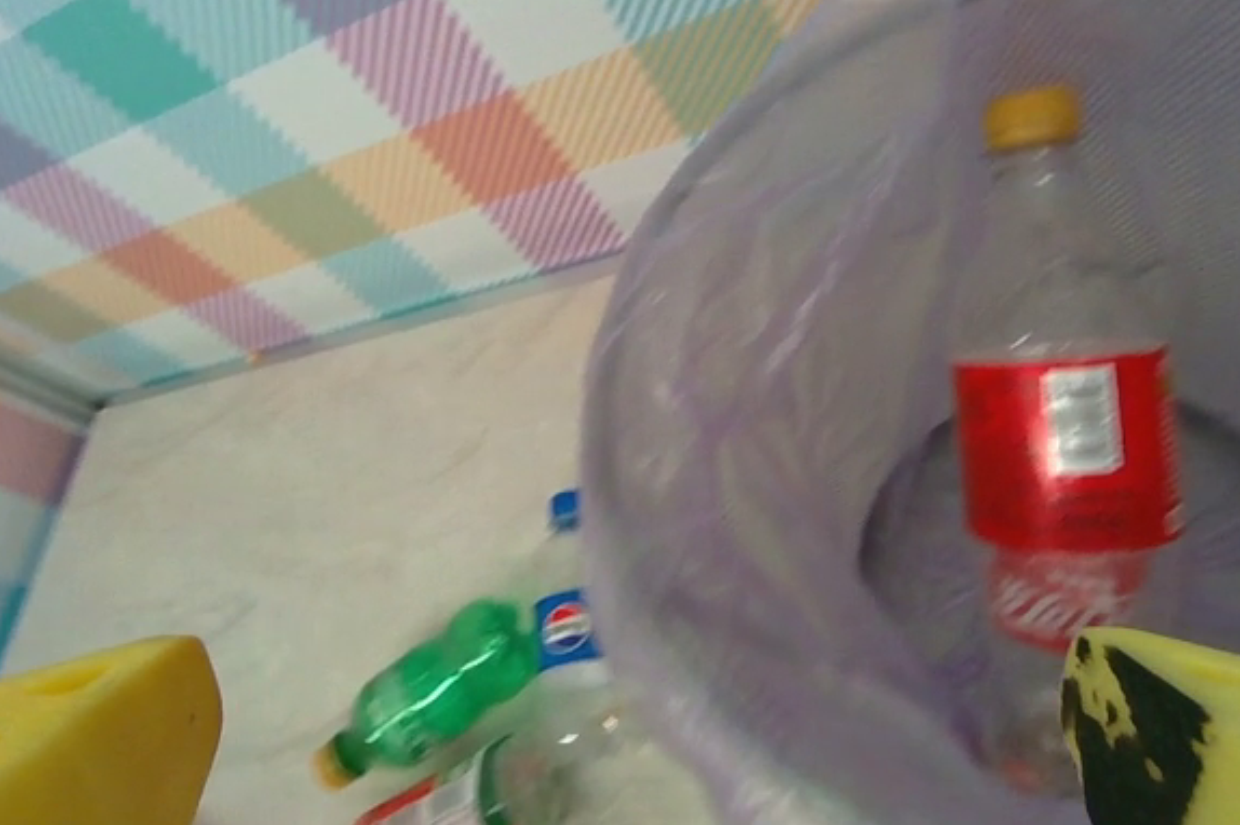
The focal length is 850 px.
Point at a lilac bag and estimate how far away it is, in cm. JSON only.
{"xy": [765, 441], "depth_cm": 29.6}
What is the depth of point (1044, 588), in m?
0.290
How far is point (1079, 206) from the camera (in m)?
0.294
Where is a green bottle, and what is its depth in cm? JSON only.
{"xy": [428, 698], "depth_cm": 50.4}
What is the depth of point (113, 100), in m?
0.582
